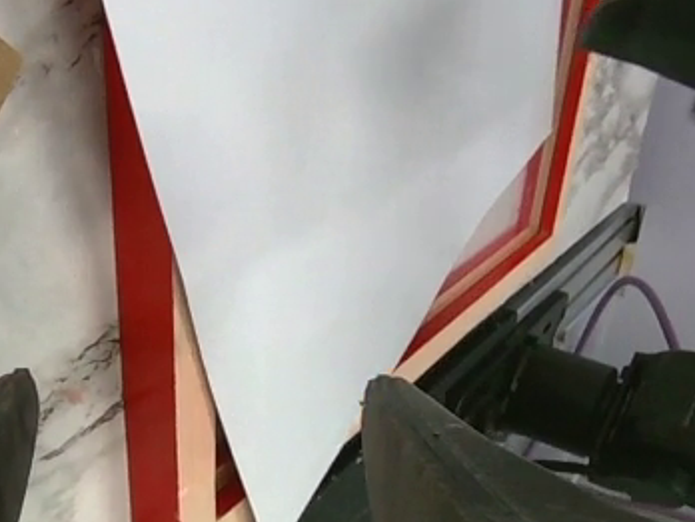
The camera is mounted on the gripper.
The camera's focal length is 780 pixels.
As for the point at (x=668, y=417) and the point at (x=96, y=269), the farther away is the point at (x=668, y=417).
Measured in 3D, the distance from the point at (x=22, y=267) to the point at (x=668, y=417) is 402 mm.
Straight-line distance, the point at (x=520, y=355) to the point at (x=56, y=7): 428 mm.
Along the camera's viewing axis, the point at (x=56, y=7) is 159 mm out.
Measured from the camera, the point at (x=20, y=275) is 169 mm away.
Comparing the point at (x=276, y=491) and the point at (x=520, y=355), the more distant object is the point at (x=520, y=355).
